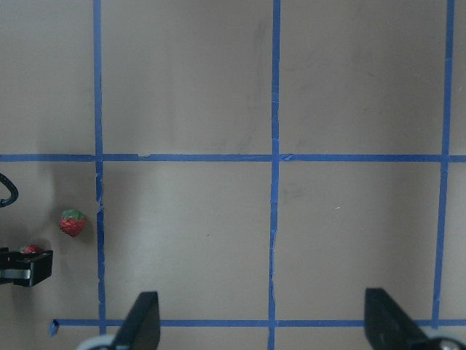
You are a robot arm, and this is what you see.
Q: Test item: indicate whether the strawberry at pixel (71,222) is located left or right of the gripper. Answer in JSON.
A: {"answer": "left"}
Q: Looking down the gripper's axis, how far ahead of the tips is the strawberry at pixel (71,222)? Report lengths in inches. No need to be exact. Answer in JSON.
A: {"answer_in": 11}
